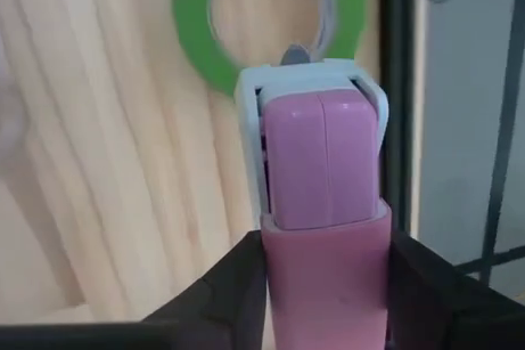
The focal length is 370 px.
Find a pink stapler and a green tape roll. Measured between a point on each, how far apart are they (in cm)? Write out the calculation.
Pink stapler: at (312, 105), depth ≈ 8.1 cm
Green tape roll: at (208, 56), depth ≈ 22.3 cm
Offset across the image ≈ 7.9 cm
Depth offset = 22.3 - 8.1 = 14.2 cm
Total distance = √(offset across the image² + depth offset²) = √(7.9² + 14.2²) = 16.2 cm
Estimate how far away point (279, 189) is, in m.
0.086
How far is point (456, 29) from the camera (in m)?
1.268
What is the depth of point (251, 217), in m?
0.294
